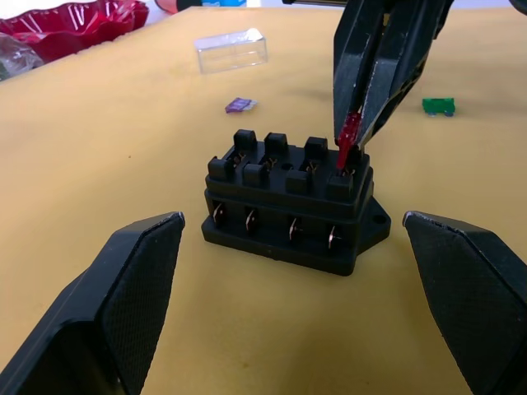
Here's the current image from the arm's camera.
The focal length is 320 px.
The black fuse box has a width of 51 millimetres.
